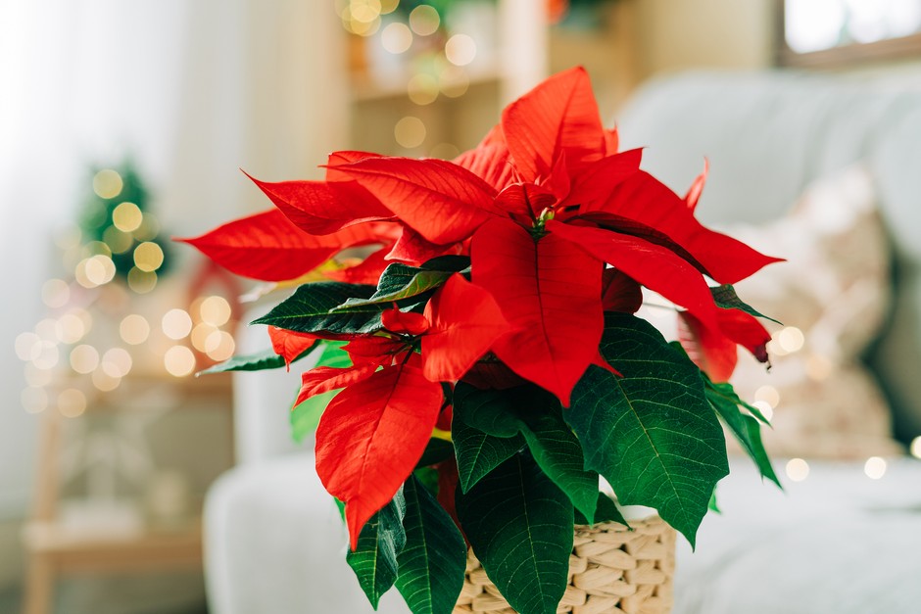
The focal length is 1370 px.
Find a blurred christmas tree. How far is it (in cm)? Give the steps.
Location: (120, 232)
Endpoints: (111, 168), (131, 289)
Span in the image = √((131 − 111)² + (289 − 168)²) = 123 px
Physical span ≈ 22.3 cm
Depth = focal length × physical span / span in the image = 1370 × 22.3 / 123 = 248.4 cm
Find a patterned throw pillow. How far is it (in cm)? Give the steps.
Location: (822, 321)
Endpoints: (818, 456), (826, 178)
Span in the image = √((826 − 818)² + (456 − 178)²) = 278 px
Physical span ≈ 37.8 cm
Depth = focal length × physical span / span in the image = 1370 × 37.8 / 278 = 186.3 cm
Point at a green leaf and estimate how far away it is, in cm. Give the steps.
Location: (649, 425)
Endpoints: (605, 315), (694, 541)
Span in the image = √((694 − 605)² + (541 − 315)²) = 243 px
Physical span ≈ 15.9 cm
Depth = focal length × physical span / span in the image = 1370 × 15.9 / 243 = 89.6 cm
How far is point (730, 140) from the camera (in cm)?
211.9
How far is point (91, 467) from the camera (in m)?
2.828
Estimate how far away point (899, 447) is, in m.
1.809
